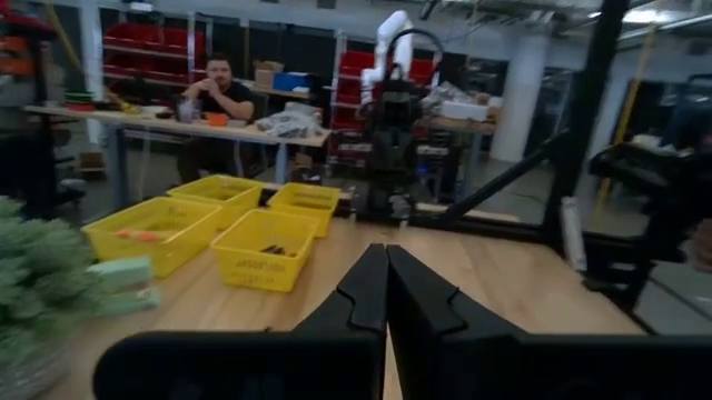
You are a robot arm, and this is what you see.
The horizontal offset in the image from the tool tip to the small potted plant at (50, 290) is 230 millimetres to the left.
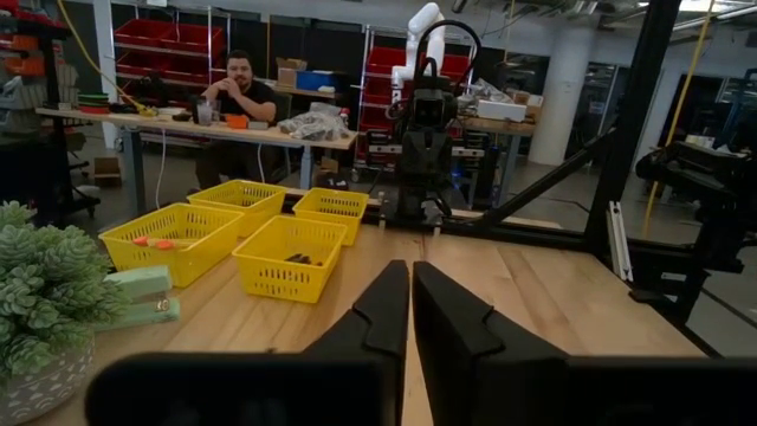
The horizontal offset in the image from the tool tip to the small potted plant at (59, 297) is 227 millimetres to the left.
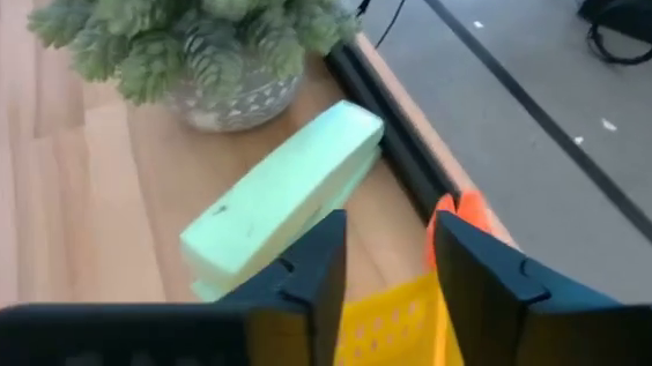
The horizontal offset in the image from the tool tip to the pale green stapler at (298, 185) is 36 millimetres to the left.
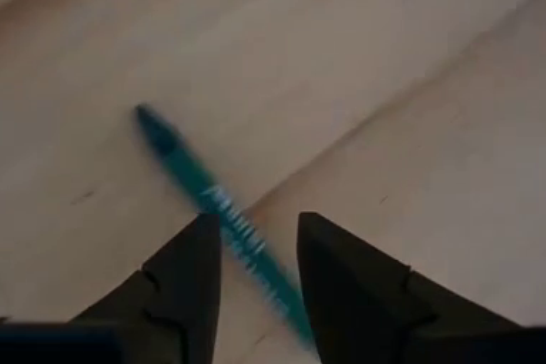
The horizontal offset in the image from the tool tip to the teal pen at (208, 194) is 14 millimetres to the left.
